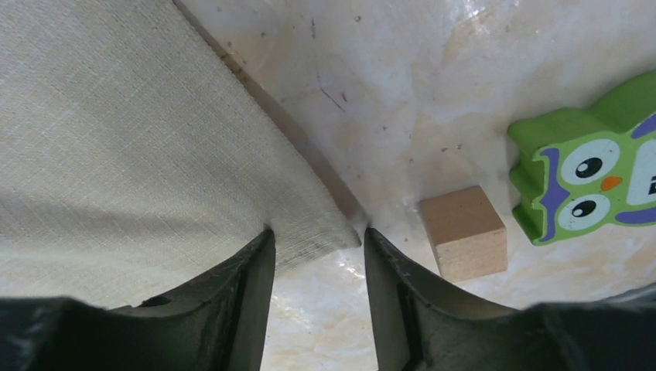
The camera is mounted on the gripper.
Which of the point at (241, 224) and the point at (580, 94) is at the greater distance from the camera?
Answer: It would be the point at (241, 224).
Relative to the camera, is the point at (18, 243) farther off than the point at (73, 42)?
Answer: yes
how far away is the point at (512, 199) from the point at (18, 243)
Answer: About 8.4 in apart.
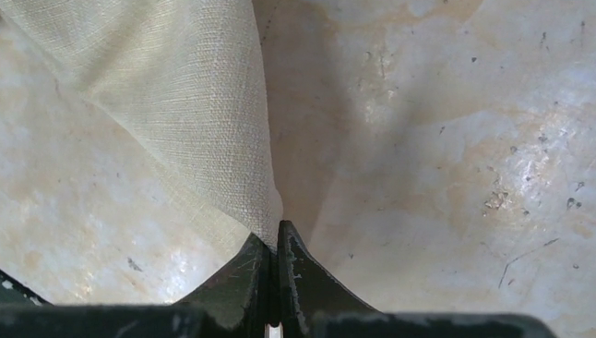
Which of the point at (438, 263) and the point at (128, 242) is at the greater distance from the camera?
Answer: It would be the point at (128, 242).
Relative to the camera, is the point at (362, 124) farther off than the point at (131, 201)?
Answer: no
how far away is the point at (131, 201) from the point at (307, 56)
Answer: About 5.4 in apart.
